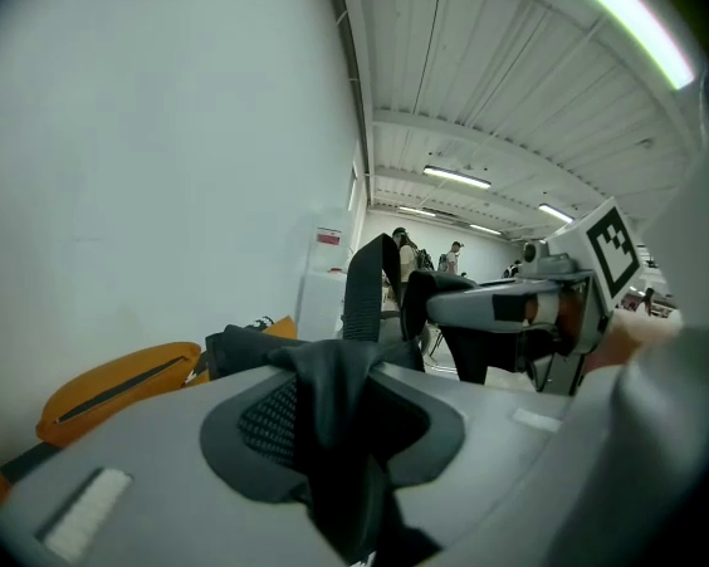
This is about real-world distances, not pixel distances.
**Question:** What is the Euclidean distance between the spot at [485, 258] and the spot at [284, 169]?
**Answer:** That's roughly 612.7 centimetres.

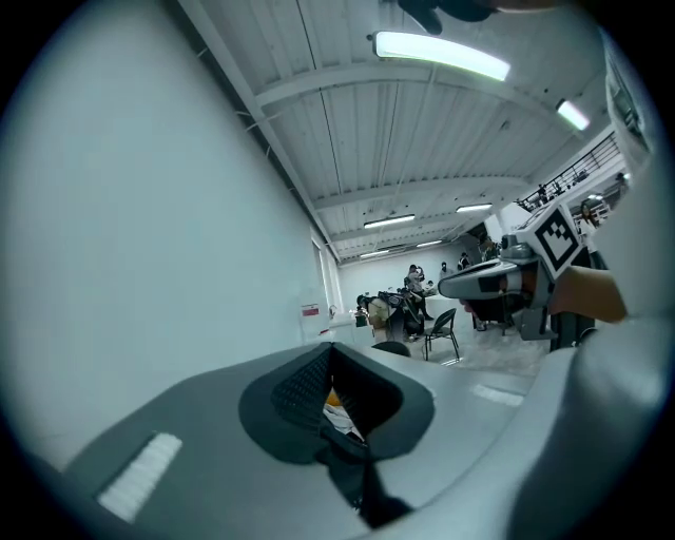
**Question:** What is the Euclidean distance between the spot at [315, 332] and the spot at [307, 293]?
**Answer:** That's roughly 38.5 centimetres.

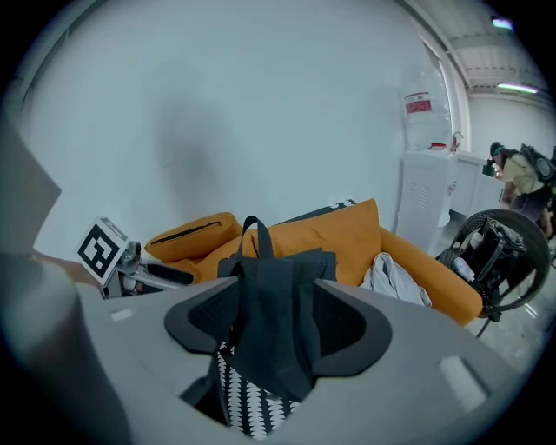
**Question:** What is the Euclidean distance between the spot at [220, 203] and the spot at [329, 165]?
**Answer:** That's roughly 48.9 centimetres.

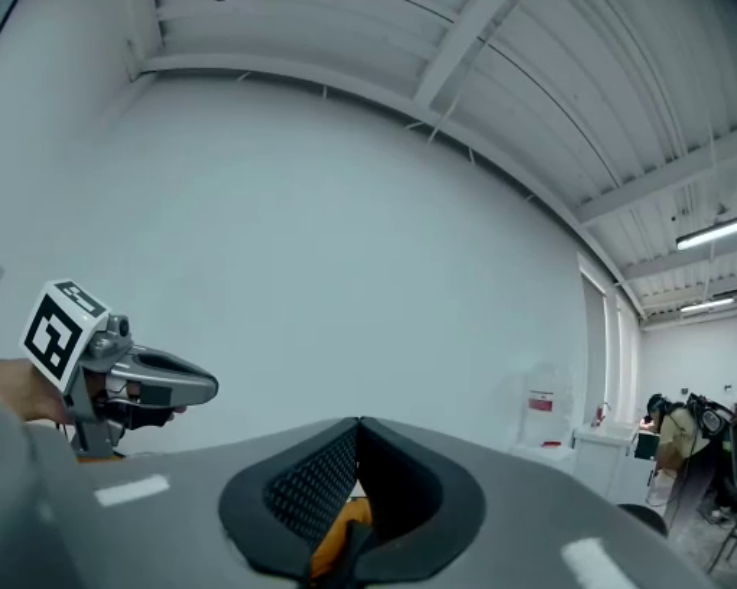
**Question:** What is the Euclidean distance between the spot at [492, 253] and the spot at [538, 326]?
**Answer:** That's roughly 62.1 centimetres.

